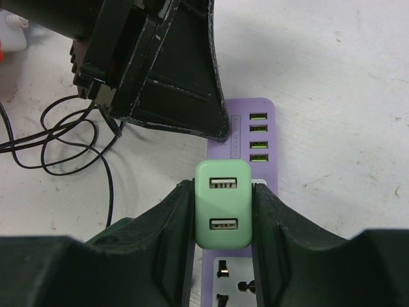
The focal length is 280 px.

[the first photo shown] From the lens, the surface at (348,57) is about 22.9 cm away.
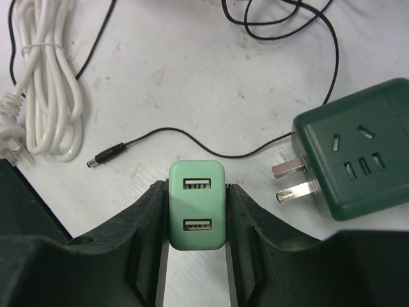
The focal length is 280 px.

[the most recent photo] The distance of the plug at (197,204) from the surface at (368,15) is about 18.2 cm.
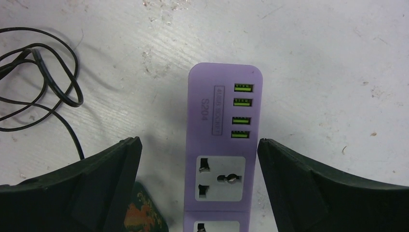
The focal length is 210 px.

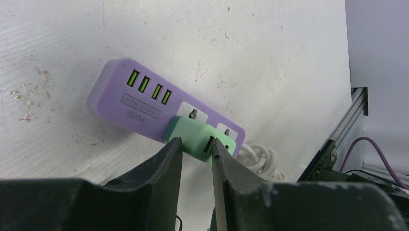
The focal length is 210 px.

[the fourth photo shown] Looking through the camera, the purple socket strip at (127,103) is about 15.3 cm away.
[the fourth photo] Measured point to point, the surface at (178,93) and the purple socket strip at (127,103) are 4.4 cm apart.
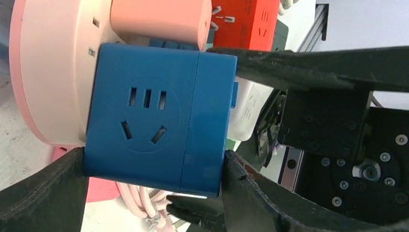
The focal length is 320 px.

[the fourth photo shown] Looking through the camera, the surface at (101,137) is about 17.5 cm away.
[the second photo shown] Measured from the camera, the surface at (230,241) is 12.5 cm away.
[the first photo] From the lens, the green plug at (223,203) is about 12.1 cm away.
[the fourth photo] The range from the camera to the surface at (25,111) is 14.2 cm.
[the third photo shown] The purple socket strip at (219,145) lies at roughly 14.1 cm from the camera.
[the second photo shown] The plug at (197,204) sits 12.1 cm from the camera.
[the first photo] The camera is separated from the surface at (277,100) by 23.0 cm.
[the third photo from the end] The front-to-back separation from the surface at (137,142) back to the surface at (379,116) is 3.2 cm.
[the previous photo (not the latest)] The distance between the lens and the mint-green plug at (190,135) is 15.1 cm.
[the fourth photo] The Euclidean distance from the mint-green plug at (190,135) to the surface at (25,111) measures 11.5 cm.
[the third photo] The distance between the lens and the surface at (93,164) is 9.3 cm.
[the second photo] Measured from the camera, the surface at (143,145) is 22.3 cm away.
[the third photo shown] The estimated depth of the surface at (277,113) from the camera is 17.1 cm.
